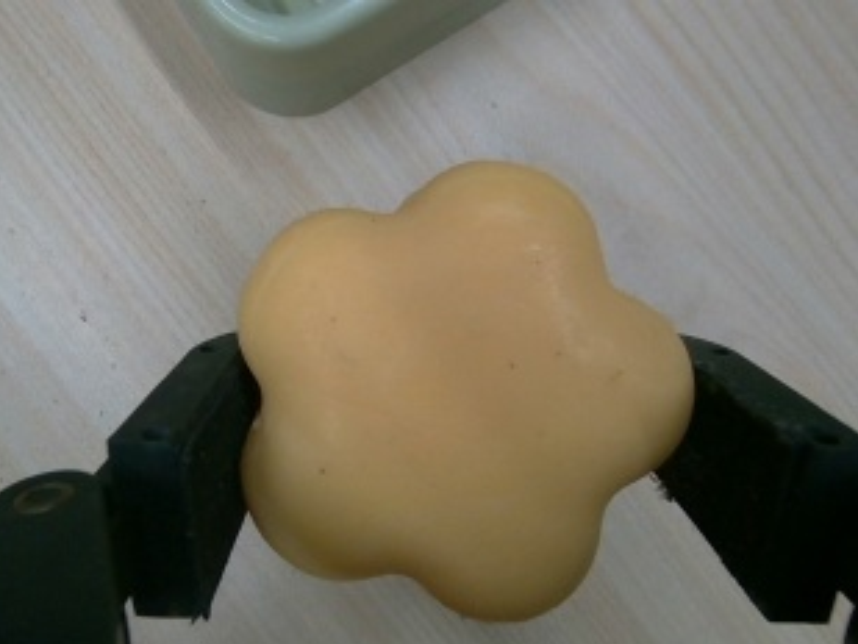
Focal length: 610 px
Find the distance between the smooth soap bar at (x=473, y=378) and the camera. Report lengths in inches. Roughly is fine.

~3 in

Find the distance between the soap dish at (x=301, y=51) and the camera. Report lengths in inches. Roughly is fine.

~5 in

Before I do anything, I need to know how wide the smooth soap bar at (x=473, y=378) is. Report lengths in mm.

~55 mm

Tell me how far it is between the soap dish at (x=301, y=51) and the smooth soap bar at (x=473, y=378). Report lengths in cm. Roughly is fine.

~9 cm

